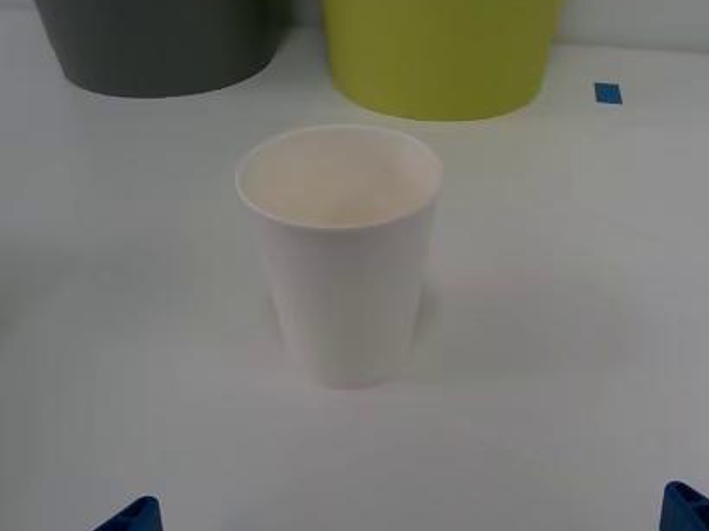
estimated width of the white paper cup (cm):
6
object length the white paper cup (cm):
10
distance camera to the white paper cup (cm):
21
